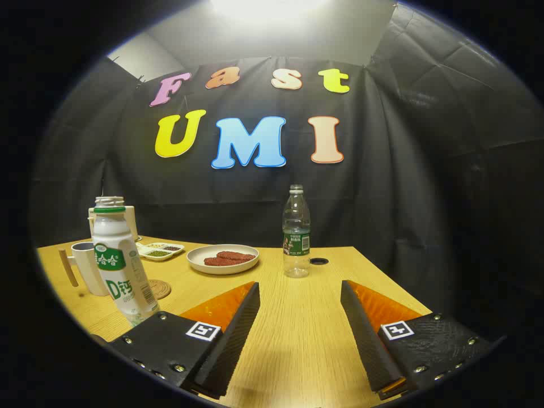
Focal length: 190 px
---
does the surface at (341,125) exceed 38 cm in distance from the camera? yes
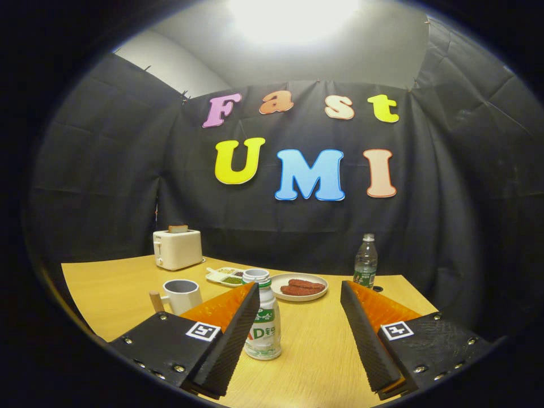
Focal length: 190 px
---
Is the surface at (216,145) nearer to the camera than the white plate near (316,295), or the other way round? the white plate near (316,295)
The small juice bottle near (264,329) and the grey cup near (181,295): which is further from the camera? the grey cup
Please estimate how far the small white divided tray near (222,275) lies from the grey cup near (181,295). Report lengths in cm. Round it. 42 cm
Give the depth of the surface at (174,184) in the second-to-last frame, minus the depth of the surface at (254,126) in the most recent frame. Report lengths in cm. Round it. -20 cm
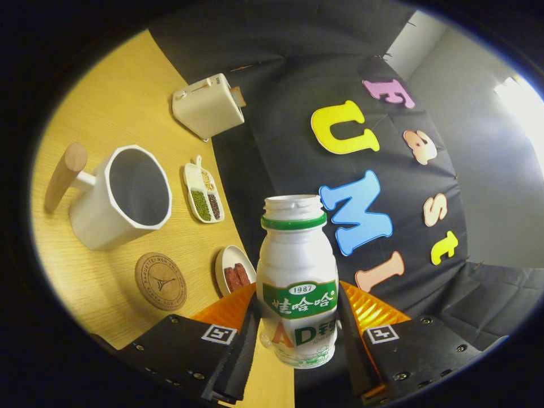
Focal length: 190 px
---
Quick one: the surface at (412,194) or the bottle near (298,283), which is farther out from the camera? the surface at (412,194)
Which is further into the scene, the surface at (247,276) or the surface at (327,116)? the surface at (327,116)
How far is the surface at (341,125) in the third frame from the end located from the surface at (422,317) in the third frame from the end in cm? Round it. 99 cm
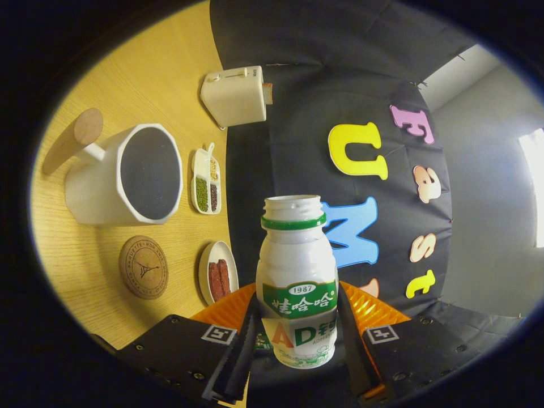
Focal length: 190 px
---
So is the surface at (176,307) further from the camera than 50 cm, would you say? no
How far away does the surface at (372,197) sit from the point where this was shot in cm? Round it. 81 cm
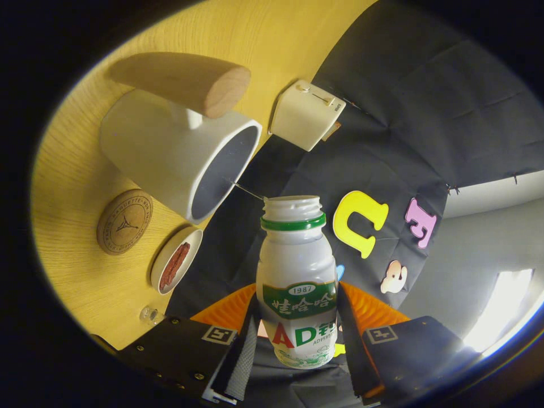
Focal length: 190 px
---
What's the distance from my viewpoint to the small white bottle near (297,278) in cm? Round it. 9 cm
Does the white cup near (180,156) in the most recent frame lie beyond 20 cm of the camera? no
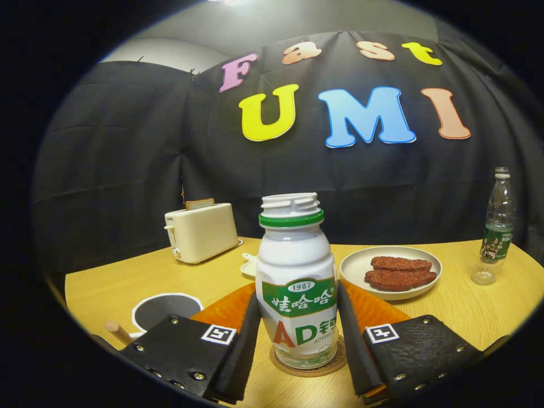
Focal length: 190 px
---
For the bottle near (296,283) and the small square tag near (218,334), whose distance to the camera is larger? the bottle
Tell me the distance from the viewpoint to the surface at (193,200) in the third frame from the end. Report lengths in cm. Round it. 39 cm
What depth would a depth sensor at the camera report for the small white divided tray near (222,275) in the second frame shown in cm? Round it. 68 cm
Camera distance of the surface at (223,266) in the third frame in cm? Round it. 38 cm
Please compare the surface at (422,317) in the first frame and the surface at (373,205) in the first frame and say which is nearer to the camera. the surface at (422,317) in the first frame
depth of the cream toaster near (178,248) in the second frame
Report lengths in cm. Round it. 73 cm
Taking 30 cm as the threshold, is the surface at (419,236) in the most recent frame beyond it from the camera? yes
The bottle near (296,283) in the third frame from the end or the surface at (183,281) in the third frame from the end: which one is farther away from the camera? the surface at (183,281) in the third frame from the end
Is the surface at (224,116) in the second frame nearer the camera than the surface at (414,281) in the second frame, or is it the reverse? the surface at (414,281) in the second frame
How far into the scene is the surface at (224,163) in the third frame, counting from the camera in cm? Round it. 86 cm
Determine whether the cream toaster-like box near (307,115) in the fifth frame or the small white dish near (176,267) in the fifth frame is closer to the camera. the small white dish
